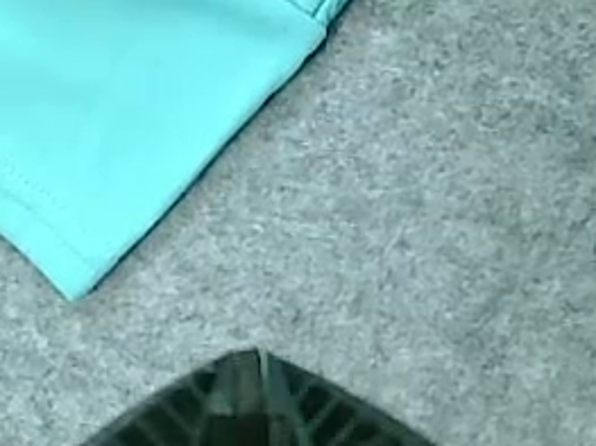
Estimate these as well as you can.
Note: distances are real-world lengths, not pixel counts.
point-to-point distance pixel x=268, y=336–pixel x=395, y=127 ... 2.6 inches
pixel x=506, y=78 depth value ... 10.2 inches
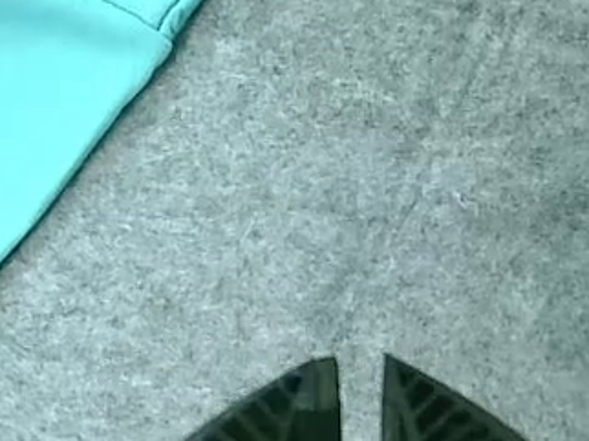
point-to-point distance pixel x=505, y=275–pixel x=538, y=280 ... 0.4 inches
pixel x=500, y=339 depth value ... 9.0 inches
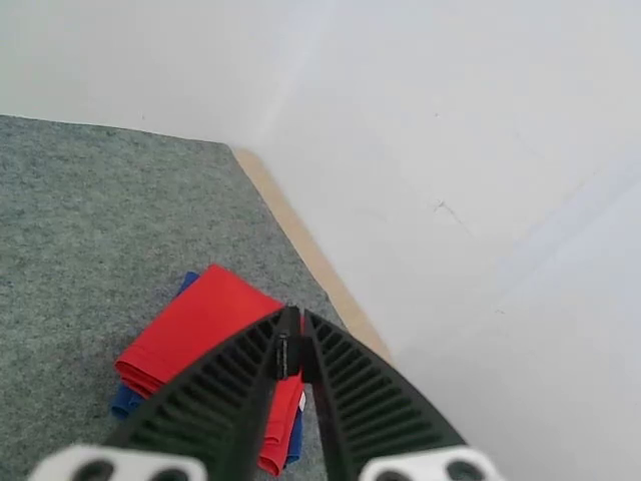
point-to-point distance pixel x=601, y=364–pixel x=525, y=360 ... 2.9 inches
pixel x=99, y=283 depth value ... 16.6 inches
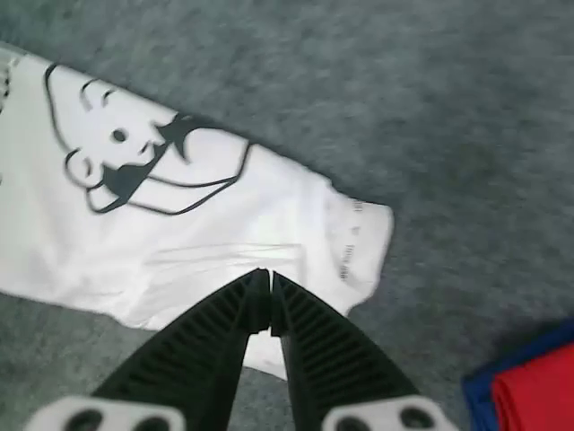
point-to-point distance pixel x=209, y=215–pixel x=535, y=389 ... 9.3 inches
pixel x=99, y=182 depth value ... 10.4 inches
